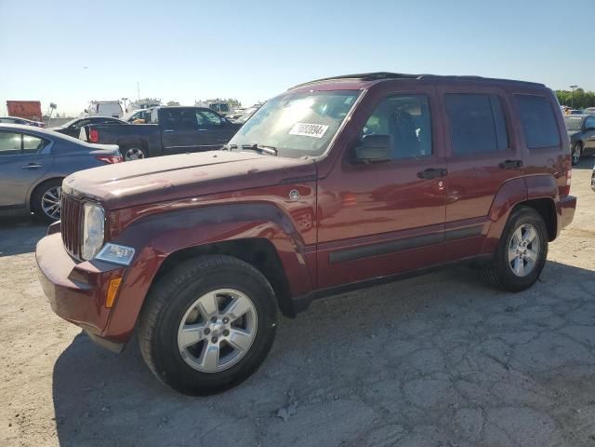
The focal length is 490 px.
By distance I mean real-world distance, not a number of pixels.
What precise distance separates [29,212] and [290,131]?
5251 millimetres

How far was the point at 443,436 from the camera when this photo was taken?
2.58m

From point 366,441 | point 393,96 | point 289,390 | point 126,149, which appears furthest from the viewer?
point 126,149

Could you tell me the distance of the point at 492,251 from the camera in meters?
4.38

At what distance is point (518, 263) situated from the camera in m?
4.59

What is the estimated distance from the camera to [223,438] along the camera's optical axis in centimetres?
261

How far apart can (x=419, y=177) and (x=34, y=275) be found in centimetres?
406

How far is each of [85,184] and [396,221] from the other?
7.19 ft

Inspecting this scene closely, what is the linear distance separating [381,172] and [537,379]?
5.60 feet

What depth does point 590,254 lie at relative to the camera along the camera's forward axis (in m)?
5.75

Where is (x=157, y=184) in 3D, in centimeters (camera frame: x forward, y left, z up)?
(287, 83, 23)

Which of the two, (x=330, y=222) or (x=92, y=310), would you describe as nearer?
(x=92, y=310)

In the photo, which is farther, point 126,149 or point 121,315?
point 126,149

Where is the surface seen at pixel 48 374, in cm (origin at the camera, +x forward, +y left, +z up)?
(325, 167, -101)

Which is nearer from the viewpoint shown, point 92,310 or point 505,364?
point 92,310

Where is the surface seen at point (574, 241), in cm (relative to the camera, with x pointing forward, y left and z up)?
(632, -360, -24)

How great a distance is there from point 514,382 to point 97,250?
2.69 meters

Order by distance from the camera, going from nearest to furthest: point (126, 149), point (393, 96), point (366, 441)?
1. point (366, 441)
2. point (393, 96)
3. point (126, 149)

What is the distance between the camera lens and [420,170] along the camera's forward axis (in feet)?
12.3

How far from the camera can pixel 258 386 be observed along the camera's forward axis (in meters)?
3.11

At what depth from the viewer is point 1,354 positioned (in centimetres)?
351

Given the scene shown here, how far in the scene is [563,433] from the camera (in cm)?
260

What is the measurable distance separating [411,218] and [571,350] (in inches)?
57.9
